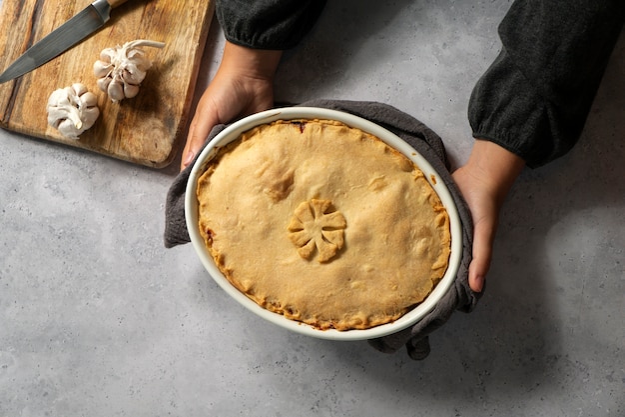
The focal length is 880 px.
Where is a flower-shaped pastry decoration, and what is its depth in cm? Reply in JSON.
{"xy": [316, 229], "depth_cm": 90.6}
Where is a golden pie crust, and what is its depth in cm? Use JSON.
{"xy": [322, 224], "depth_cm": 90.5}
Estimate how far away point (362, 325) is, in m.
0.910
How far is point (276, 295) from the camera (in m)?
0.918
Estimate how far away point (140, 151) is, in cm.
106.2
